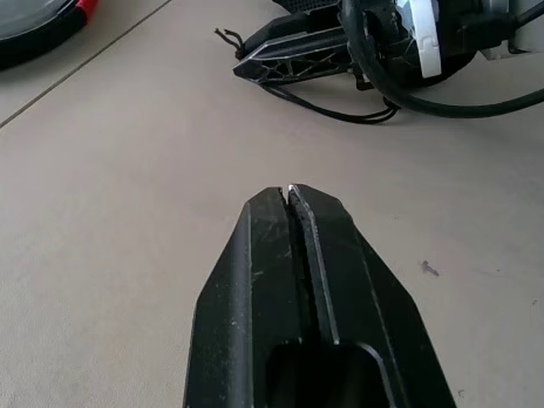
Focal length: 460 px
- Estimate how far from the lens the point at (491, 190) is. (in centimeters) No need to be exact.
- 25 centimeters
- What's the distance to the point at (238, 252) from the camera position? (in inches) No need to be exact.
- 3 inches
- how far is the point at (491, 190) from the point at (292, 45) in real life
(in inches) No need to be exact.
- 5 inches
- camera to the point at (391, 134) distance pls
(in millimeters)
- 260 millimeters
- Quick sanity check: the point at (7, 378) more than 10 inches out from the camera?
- no
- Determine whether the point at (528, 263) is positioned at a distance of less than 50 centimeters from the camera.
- yes
